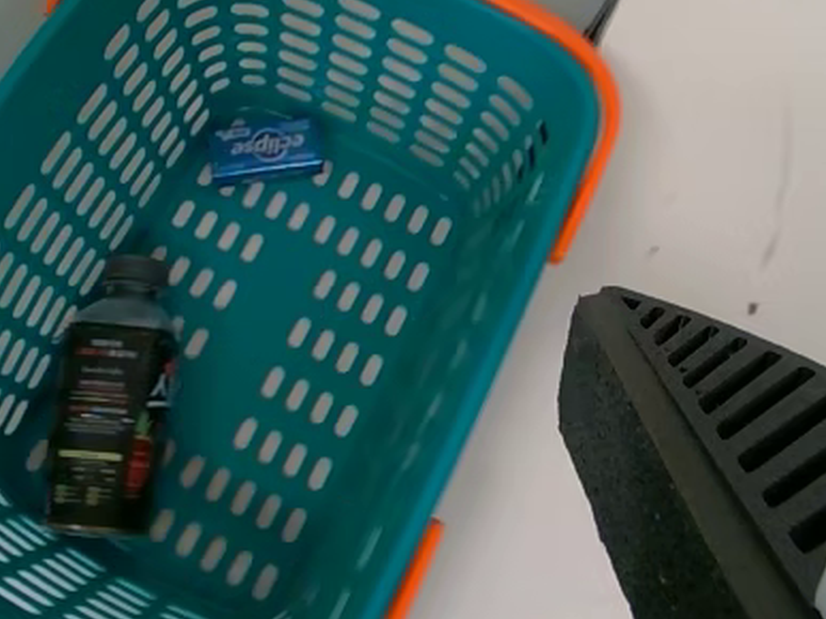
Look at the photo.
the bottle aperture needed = 0.064 metres
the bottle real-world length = 0.160 metres
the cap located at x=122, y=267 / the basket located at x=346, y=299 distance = 0.151 metres
